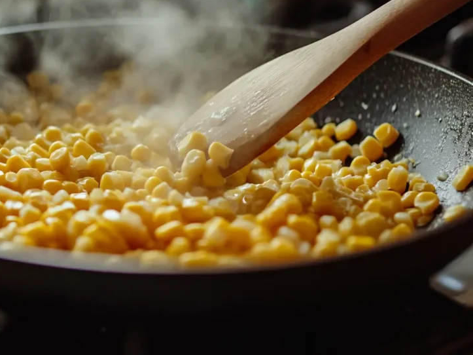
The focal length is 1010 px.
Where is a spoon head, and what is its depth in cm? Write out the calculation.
Location: (256, 108)
Edge pixels: (174, 152), (316, 68)
Apparent span = √((316 - 174)² + (152 - 68)²) = 165 px
Actual span ≈ 7.0 cm
Depth = focal length · actual span / apparent span = 1010 · 7.0 / 165 = 42.8 cm
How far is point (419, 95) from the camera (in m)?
0.460
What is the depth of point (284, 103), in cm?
41.9
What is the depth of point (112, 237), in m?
0.357
